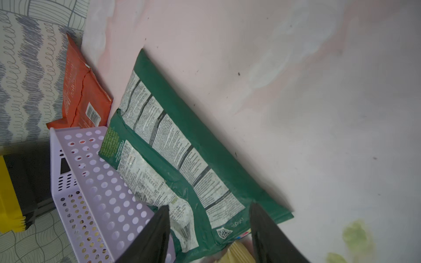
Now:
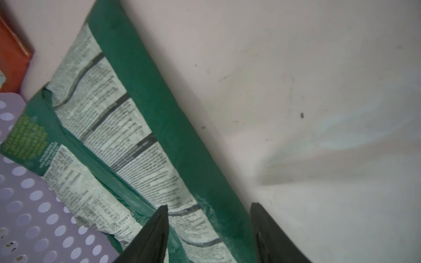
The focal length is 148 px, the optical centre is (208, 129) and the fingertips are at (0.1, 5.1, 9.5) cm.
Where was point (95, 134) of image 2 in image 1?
[139, 122]
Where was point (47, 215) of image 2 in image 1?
[119, 193]
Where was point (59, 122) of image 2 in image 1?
[124, 122]
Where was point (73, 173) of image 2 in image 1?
[131, 158]
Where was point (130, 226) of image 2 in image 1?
[165, 191]
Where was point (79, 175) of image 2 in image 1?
[135, 158]
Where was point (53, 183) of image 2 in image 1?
[122, 171]
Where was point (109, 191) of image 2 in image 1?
[150, 165]
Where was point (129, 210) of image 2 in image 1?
[163, 178]
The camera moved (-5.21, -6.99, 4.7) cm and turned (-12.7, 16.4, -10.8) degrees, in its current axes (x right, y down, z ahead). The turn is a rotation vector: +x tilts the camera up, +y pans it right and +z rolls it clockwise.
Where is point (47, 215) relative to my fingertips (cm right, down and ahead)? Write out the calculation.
Same point in image 1: (119, 193)
Lens distortion: small
With the camera's turn undone = (119, 193) rotated by (12.7, -16.4, 10.8) degrees = (46, 143)
Shift in y = 143 - 215 = -72 px
Pixels from centre = 143 - 129 = 14 px
Depth = (focal length · move down - pixels from centre · move ahead) / shift = (148 · (-6.99) - 14 · 4.7) / (-72) = (-1034.52 - 65.8) / (-72) = -1100.32 / (-72) = 15.3 cm
Right of the camera ≈ -16.8 cm
Down from the camera ≈ 8.4 cm
From the fingertips = (right, down, depth) - fingertips = (-16.8, 8.4, 15.3) - (0.1, 5.1, 9.5) = (-16.9, 3.3, 5.8) cm
Is that point where the fingertips would close? no
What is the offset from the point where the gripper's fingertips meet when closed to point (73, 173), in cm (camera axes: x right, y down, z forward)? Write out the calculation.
Same point in image 1: (131, 158)
Lens distortion: small
With the camera's turn undone = (131, 158) rotated by (12.7, -16.4, 10.8) degrees = (65, 105)
Shift in y = 105 - 173 = -68 px
Pixels from centre = 105 - 129 = -24 px
Depth = (focal length · move down - pixels from centre · move ahead) / shift = (148 · (-6.99) - (-24) · 4.7) / (-68) = (-1034.52 - (-112.8)) / (-68) = -921.72 / (-68) = 13.6 cm
Right of the camera ≈ -12.5 cm
Down from the camera ≈ 3.7 cm
From the fingertips = (right, down, depth) - fingertips = (-12.5, 3.7, 13.6) - (0.1, 5.1, 9.5) = (-12.6, -1.4, 4.1) cm
Is that point where the fingertips would close? no
